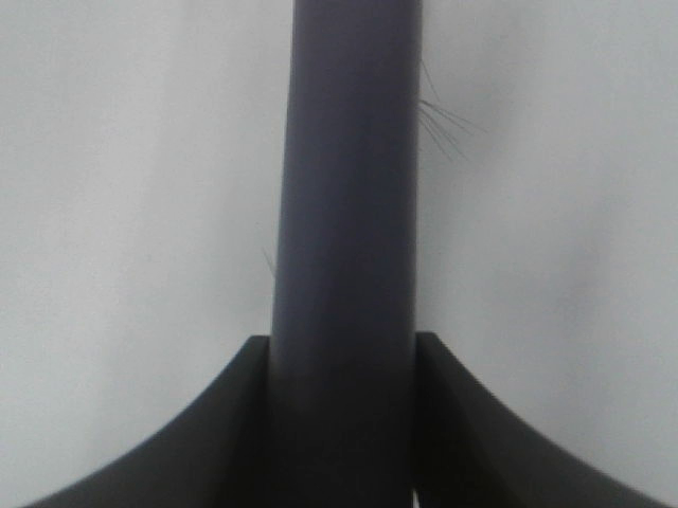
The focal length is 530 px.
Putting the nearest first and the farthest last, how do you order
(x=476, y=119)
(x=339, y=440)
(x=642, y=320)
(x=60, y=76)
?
(x=339, y=440)
(x=60, y=76)
(x=476, y=119)
(x=642, y=320)

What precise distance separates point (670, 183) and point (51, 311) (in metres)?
0.29

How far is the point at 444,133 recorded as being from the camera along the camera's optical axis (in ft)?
0.78

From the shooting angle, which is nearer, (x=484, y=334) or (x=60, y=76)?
(x=60, y=76)

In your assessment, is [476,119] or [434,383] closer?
[434,383]

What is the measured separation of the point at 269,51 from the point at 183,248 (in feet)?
0.30

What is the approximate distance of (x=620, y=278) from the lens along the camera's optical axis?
261 mm

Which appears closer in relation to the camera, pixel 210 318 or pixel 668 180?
pixel 210 318

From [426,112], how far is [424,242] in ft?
0.19

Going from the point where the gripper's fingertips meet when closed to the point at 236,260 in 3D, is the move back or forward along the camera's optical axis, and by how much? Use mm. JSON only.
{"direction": "forward", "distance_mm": 110}

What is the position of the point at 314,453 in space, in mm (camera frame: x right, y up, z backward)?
(-4, -37, -91)

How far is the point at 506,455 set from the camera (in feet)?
0.24

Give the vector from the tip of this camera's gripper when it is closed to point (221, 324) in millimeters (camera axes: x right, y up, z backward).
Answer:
(-52, -8, -113)

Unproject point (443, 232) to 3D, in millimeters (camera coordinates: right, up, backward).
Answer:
(48, 2, -243)

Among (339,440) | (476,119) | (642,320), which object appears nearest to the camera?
(339,440)

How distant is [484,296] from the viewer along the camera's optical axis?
25.1 cm

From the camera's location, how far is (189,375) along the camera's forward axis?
0.23 m

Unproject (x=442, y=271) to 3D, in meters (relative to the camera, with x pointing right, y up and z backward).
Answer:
(0.048, -0.017, -0.246)

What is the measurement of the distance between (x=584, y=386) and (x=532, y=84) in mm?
150

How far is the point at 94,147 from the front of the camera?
0.708ft

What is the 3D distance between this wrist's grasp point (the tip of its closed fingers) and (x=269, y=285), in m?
0.12

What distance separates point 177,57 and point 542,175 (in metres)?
0.17

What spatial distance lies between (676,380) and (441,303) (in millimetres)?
135

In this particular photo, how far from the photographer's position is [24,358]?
0.22 m

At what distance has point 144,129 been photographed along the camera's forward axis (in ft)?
0.71

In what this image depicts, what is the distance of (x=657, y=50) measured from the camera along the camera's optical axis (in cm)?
24.7

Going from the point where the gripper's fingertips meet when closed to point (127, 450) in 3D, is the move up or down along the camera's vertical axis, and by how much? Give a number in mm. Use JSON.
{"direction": "down", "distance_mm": 63}
